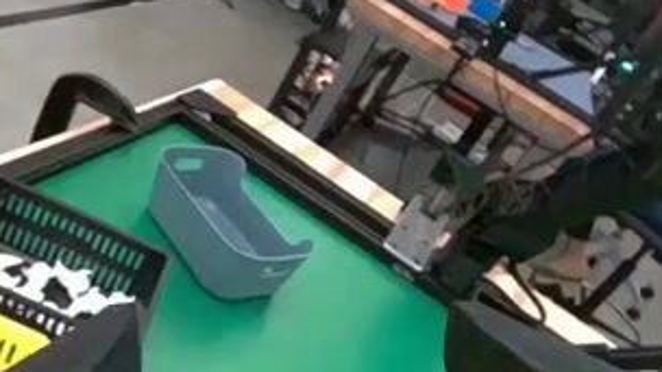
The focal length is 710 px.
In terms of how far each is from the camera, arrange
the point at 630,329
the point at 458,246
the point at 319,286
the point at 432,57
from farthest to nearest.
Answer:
1. the point at 630,329
2. the point at 432,57
3. the point at 458,246
4. the point at 319,286

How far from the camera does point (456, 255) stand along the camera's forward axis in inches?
31.04

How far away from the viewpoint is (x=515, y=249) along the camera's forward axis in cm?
75.0

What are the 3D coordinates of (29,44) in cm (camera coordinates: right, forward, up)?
(-117.1, 261.9, 55.2)

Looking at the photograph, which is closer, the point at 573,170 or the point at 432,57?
the point at 573,170

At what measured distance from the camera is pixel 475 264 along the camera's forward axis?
78.8 centimetres

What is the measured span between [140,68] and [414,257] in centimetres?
239.6

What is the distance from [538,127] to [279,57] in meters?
2.29

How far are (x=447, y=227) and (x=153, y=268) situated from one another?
16.00 inches

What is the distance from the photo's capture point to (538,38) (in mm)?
2649

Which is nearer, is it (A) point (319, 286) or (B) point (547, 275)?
(A) point (319, 286)

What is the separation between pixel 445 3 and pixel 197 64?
4.320 ft

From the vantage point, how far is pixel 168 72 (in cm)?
308.6

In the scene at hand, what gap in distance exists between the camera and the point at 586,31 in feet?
8.94

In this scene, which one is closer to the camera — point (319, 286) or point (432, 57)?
point (319, 286)

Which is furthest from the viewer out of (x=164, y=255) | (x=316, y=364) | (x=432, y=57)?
(x=432, y=57)

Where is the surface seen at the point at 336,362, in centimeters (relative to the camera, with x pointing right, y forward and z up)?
(0.3, 61.2, -15.3)

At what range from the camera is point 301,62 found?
115.58 inches

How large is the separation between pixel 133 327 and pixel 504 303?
30.60 inches

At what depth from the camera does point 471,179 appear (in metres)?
0.77

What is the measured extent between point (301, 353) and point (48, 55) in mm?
2396

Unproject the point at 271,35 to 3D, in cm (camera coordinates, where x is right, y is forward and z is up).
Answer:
(-37.6, 428.4, 90.4)

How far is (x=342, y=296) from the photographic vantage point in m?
0.70
